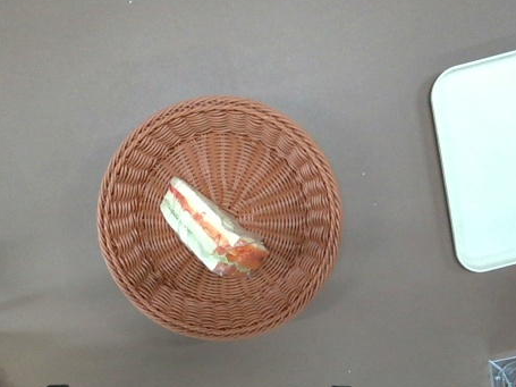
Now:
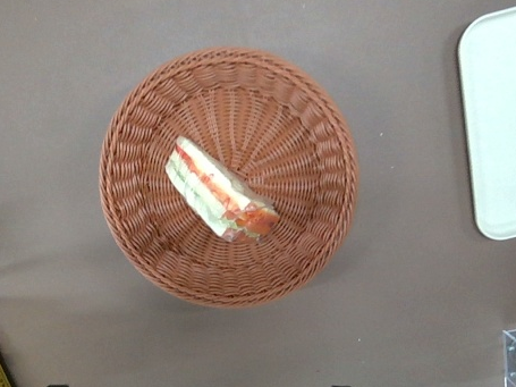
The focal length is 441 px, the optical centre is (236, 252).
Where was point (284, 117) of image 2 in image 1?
[271, 159]
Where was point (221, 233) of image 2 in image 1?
[213, 267]
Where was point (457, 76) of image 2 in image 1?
[431, 120]
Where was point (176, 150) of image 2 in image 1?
[170, 190]
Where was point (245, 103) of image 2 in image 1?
[235, 146]
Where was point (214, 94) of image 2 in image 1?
[206, 138]
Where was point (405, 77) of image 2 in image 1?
[383, 122]
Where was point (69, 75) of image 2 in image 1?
[71, 121]
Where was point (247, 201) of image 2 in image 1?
[237, 237]
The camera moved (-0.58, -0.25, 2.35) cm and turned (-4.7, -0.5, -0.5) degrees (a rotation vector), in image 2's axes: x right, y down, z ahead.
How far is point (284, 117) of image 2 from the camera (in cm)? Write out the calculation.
In image 1: (271, 159)
Lens distortion: small
With the camera's turn undone = (271, 159) rotated by (4.7, 0.5, 0.5) degrees = (277, 121)
Shift in x = 277 − 284 = -7 px, too small to triangulate
Depth by eye ≈ 51.7 cm
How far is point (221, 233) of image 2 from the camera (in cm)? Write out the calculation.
In image 1: (213, 267)
Lens distortion: small
With the camera's turn undone = (213, 267) rotated by (4.7, 0.5, 0.5) degrees = (217, 231)
Shift in x = 217 − 221 = -4 px, too small to triangulate
Depth by eye ≈ 43.3 cm
